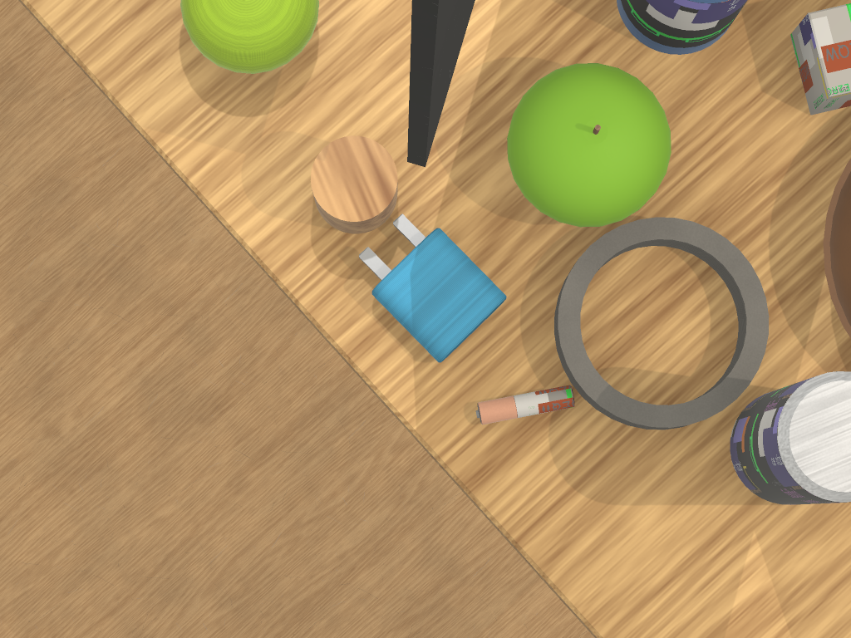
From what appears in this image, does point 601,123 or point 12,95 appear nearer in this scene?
point 601,123

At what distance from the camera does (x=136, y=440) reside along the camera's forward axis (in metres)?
1.85

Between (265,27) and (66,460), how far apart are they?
0.95 m

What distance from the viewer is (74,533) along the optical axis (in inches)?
72.55

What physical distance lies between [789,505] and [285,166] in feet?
0.93

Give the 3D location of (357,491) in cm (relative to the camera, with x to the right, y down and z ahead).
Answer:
(-5.8, 14.7, 184.9)

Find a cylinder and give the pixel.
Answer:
(354,184)

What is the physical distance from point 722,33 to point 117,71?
28.4 cm

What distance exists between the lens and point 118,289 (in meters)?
1.86

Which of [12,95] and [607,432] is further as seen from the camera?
[12,95]

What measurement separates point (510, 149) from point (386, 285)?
8.4 centimetres

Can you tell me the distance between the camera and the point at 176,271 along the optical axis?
6.118 feet

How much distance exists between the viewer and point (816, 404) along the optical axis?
0.87 m

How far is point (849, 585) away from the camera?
1001mm

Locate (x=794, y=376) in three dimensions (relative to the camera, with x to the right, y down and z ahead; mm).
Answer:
(172, 27, 1009)

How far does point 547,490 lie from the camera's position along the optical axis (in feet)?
3.29

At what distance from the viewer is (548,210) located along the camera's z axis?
3.194ft

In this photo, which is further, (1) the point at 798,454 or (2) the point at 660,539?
(2) the point at 660,539
